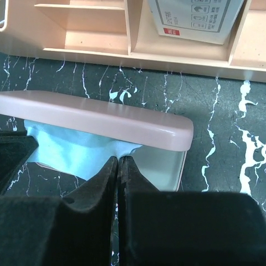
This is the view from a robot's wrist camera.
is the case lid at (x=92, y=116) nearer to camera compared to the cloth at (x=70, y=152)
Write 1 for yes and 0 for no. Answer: 1
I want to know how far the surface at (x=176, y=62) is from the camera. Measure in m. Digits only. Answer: 0.177
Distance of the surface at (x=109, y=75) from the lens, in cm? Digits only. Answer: 22.9
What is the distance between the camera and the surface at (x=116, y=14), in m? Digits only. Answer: 0.169
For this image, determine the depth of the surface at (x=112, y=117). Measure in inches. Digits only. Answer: 5.6
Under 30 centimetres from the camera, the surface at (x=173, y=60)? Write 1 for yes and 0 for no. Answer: 1
